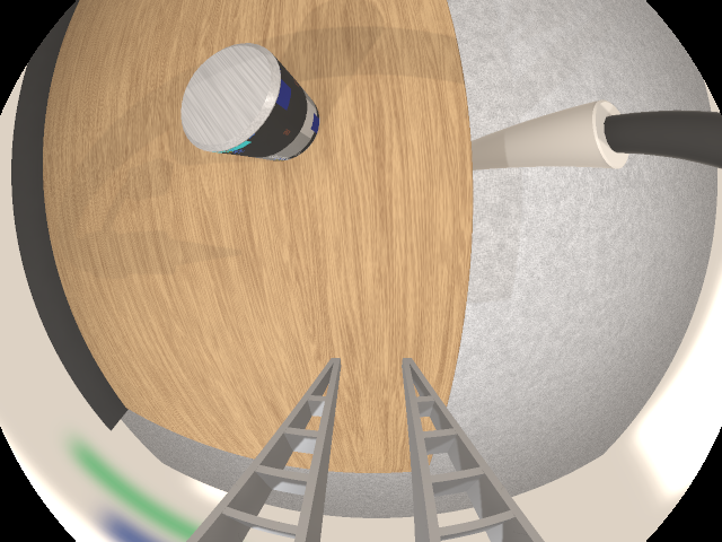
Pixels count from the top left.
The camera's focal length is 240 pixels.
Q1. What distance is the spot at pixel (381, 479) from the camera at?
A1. 67.0 in

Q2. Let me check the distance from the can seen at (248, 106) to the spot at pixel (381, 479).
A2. 102.5 in

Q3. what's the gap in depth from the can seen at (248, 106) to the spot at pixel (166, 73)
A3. 2.6 in

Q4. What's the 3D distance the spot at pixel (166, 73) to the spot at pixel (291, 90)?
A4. 10.3 in

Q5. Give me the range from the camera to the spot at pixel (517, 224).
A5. 34.4 in

